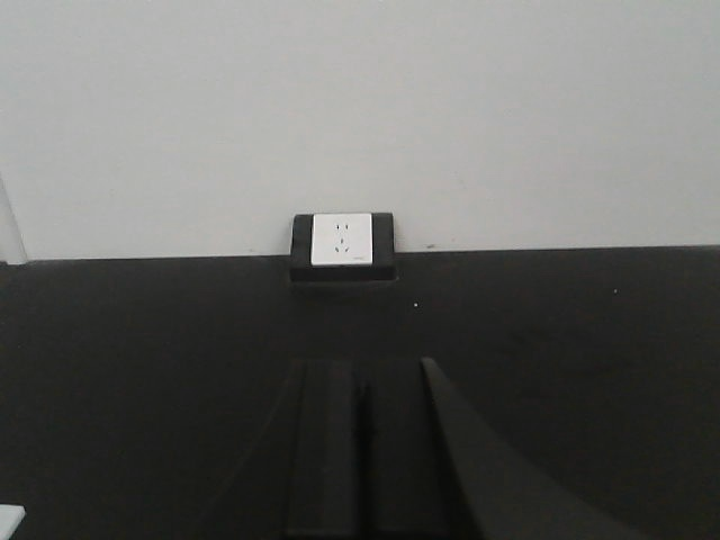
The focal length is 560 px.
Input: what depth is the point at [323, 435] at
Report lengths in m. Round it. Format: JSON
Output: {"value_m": 0.09}
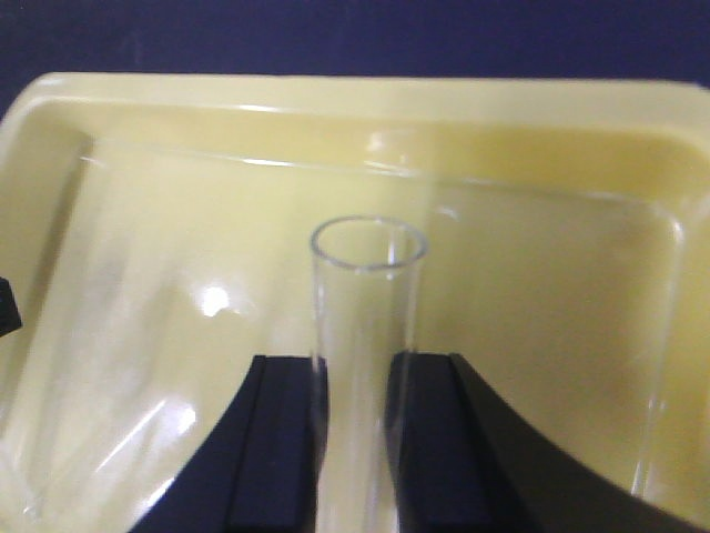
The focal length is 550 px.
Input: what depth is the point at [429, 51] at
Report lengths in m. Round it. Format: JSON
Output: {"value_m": 0.21}
